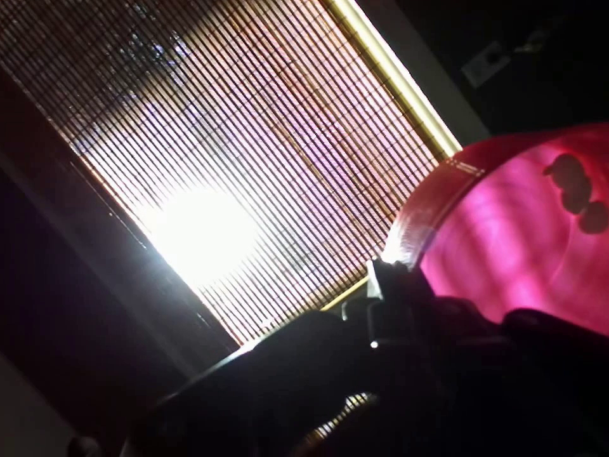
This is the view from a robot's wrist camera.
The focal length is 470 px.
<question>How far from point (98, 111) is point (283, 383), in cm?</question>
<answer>Roughly 145.0 centimeters.</answer>
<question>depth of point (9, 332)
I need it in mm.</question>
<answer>Roughly 1539 millimeters.</answer>
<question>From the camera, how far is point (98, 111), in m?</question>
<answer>Roughly 1.369 meters.</answer>
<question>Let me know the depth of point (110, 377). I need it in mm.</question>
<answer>Roughly 1542 millimeters.</answer>
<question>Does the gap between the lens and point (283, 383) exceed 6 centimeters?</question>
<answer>Yes.</answer>
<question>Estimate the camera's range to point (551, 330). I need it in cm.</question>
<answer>Roughly 11.4 centimeters.</answer>
